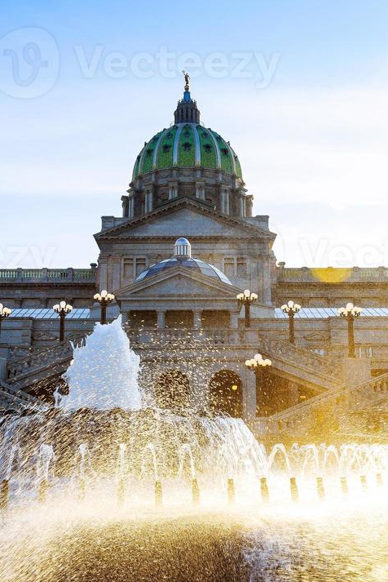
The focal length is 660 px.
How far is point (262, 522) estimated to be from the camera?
16550 millimetres

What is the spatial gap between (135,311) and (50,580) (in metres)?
40.9

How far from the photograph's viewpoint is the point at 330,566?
13267 millimetres

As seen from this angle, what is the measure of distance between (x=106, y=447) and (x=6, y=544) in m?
7.17

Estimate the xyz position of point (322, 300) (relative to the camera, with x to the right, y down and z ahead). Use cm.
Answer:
(1483, 112, 7668)

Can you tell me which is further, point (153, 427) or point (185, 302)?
point (185, 302)

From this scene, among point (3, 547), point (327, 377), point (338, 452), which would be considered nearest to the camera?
point (3, 547)

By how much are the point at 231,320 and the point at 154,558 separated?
38921 mm

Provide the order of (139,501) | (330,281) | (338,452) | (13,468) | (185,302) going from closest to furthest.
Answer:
1. (139,501)
2. (13,468)
3. (338,452)
4. (185,302)
5. (330,281)

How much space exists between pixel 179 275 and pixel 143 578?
4086 centimetres

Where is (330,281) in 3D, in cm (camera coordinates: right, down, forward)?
(1607, -116, 7808)

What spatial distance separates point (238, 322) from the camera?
55.0m

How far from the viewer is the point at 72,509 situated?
1764cm

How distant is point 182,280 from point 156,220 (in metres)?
19.5

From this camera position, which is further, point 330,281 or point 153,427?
point 330,281

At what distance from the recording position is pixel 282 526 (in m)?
16.1

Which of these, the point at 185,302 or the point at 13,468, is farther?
the point at 185,302

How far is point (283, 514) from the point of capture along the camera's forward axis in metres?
17.4

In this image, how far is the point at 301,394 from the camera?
133 feet

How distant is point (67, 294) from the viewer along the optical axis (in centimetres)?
7832

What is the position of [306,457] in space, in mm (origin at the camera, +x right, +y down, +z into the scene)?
(4441, 6595, 26521)

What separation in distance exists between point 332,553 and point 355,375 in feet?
75.1

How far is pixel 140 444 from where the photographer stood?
73.9 feet
